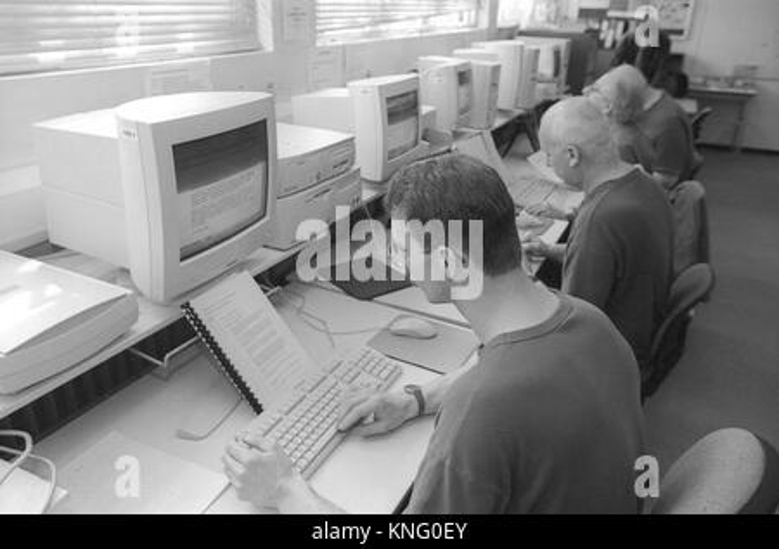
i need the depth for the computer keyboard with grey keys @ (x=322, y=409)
about 171.3 cm
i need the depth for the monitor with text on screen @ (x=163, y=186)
about 155.3 cm
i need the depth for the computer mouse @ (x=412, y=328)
about 203.0 cm
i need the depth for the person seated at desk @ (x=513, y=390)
about 131.8 cm
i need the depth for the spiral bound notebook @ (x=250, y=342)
about 176.5 cm
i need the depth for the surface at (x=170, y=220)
about 158.8 cm
